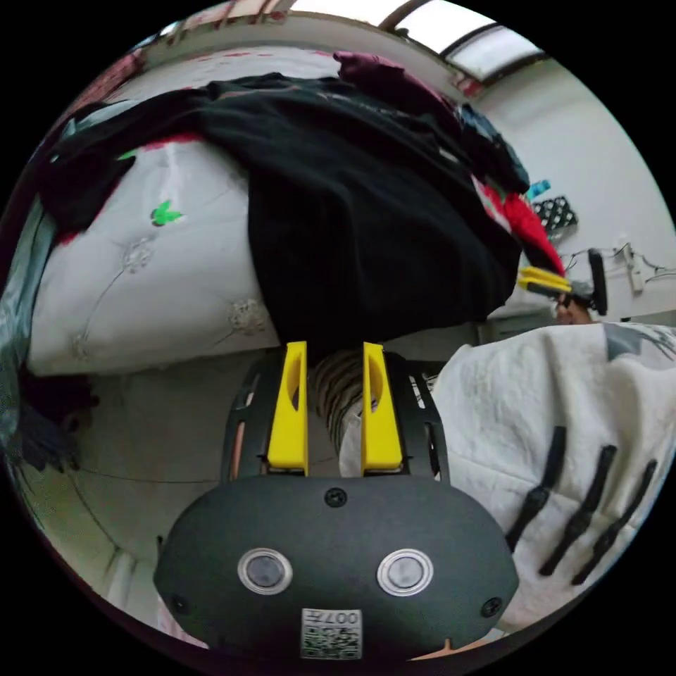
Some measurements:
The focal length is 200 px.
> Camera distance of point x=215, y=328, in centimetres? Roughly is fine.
13 centimetres.
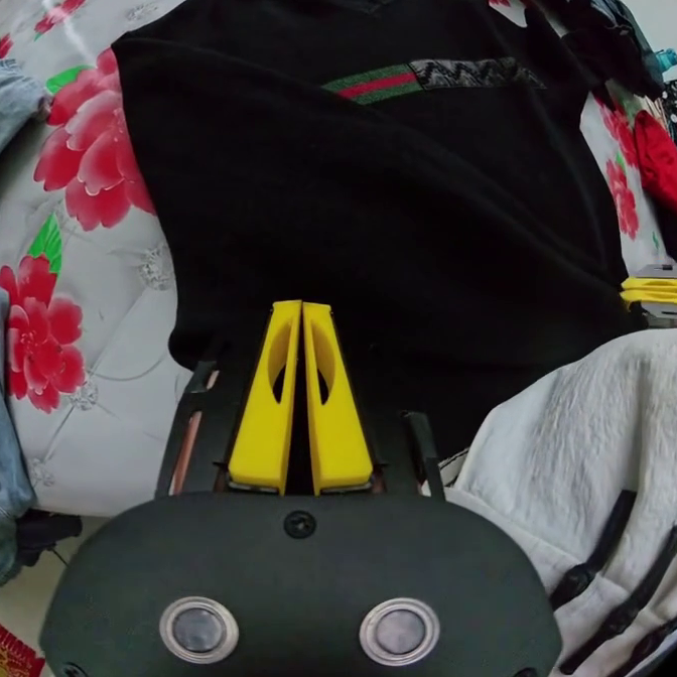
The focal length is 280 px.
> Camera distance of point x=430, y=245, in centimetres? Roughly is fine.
18 centimetres.
